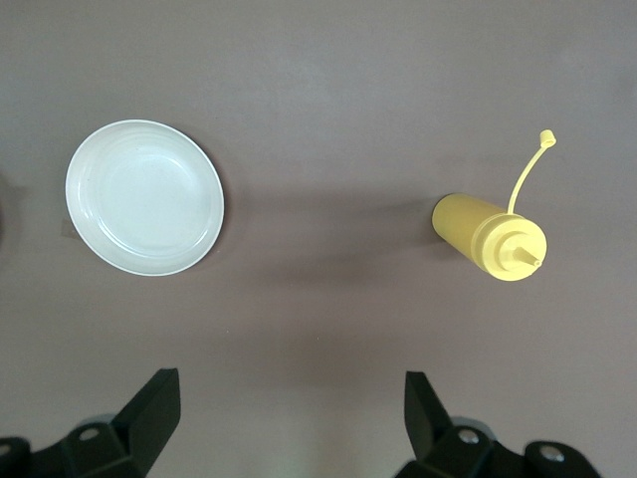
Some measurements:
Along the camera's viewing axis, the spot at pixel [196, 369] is 57.3 cm out.
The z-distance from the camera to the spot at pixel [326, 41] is 46.1 cm.
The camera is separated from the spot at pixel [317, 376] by 57.8 cm.
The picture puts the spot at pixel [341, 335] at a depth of 56.1 cm.
